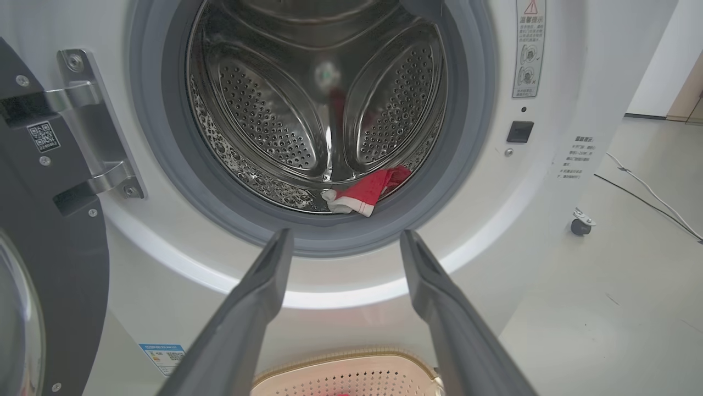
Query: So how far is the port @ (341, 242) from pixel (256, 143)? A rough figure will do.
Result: 38 cm
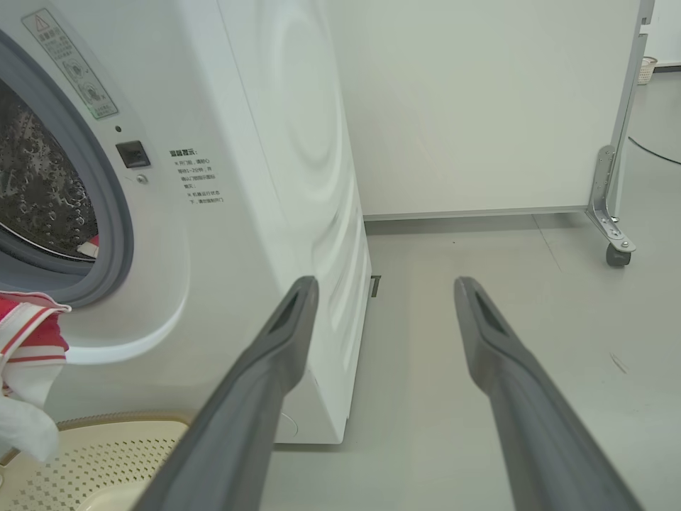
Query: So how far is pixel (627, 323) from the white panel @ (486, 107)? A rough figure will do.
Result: 54 cm
